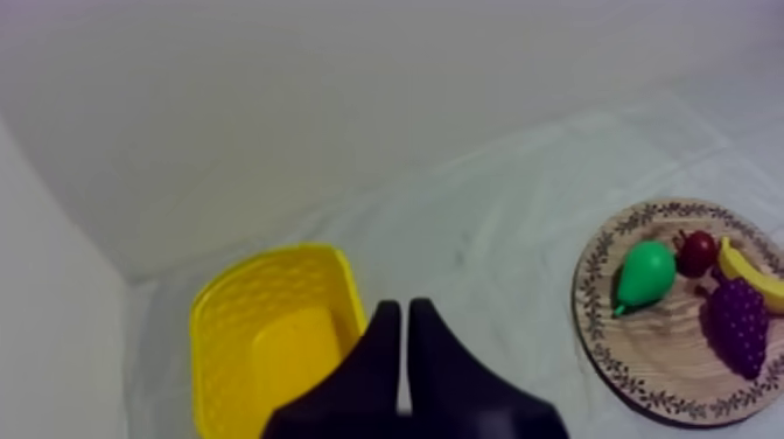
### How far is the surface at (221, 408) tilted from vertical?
12 deg

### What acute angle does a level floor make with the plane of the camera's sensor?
44 deg

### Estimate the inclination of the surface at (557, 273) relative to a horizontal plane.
0 deg

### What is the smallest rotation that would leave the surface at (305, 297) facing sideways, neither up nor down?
12 deg

